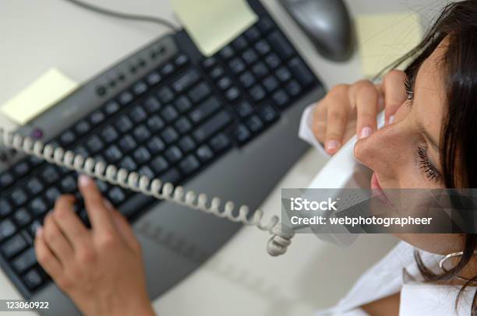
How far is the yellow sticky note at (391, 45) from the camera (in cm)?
73.2
